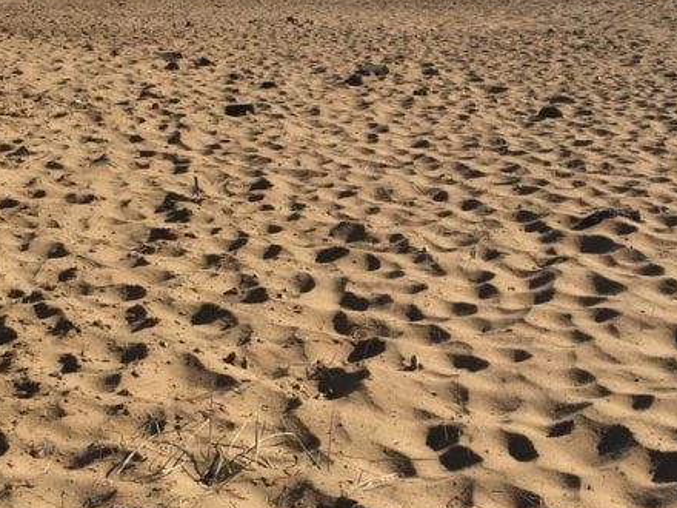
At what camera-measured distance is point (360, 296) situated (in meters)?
4.20

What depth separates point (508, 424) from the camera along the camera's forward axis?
3.17 meters

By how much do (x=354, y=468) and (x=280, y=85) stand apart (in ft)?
21.1

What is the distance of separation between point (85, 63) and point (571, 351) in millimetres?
6965

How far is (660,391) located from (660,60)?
7.64 m

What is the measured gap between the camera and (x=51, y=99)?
25.3 feet

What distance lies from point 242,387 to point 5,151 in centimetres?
332

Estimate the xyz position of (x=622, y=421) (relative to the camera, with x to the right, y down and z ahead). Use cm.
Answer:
(82, 48, 314)

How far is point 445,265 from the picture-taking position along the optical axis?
4.55 metres

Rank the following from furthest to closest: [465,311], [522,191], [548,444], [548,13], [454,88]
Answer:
[548,13]
[454,88]
[522,191]
[465,311]
[548,444]

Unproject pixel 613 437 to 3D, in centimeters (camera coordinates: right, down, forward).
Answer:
(78, 52, 307)

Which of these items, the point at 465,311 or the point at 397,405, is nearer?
the point at 397,405

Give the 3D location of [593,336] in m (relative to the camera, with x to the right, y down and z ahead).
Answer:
(0.89, 0.29, 3.77)

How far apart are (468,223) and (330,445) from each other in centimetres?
224

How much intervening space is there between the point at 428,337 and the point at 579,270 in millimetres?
931

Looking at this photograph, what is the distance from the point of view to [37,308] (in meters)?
4.02

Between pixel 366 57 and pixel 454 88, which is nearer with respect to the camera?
pixel 454 88

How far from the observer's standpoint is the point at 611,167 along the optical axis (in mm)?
6077

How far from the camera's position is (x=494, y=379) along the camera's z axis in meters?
3.47

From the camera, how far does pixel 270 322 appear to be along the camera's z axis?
3944mm

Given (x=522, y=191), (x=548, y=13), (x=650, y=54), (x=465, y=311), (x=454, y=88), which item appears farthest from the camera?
(x=548, y=13)

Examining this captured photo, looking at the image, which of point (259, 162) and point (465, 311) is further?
point (259, 162)

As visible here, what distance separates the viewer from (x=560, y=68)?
1007cm
